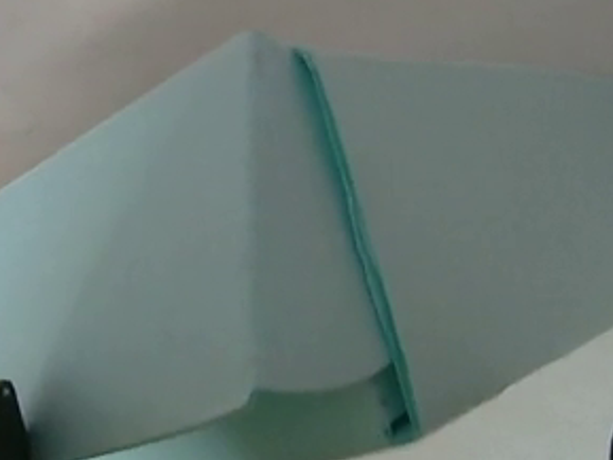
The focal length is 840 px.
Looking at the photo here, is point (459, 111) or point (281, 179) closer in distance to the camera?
point (281, 179)

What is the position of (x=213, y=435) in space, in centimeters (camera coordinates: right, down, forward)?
(-0.9, 1.9, 8.0)

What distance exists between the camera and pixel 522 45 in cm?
17.3

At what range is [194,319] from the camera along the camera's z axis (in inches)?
3.29

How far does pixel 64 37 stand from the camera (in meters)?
0.269

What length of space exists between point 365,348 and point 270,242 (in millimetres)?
14

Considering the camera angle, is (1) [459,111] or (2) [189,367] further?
(1) [459,111]

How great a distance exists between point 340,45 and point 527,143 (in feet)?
0.300

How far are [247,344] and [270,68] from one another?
31 mm

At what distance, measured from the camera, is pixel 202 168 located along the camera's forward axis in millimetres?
91

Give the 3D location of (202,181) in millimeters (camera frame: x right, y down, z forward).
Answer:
(-11, -5, 90)

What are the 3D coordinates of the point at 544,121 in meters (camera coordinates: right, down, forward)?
(0.036, -0.017, 0.126)

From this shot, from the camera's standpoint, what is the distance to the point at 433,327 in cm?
9.0

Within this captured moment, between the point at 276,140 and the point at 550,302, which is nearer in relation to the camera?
the point at 276,140

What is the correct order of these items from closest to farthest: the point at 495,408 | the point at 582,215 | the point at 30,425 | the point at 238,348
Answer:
the point at 238,348, the point at 30,425, the point at 582,215, the point at 495,408

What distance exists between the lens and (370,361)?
0.082 m

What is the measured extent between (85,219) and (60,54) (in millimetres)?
182

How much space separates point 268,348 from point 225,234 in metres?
0.013

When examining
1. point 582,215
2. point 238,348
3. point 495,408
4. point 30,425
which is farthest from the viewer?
point 495,408

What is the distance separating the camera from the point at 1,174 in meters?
0.302

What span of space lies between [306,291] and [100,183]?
0.128 ft

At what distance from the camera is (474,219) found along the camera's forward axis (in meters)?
0.103

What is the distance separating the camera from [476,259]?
10.1cm
